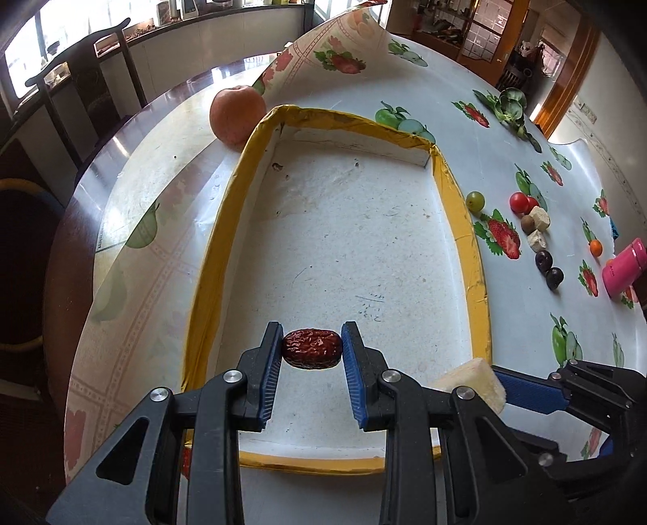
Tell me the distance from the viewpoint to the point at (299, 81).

around 30.3 centimetres

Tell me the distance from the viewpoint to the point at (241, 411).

around 6.7 centimetres

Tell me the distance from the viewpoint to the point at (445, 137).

around 29.4 centimetres

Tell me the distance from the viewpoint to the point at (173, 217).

around 19.3 centimetres

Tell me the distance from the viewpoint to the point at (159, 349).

around 14.8 centimetres

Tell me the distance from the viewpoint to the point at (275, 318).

around 16.7 centimetres

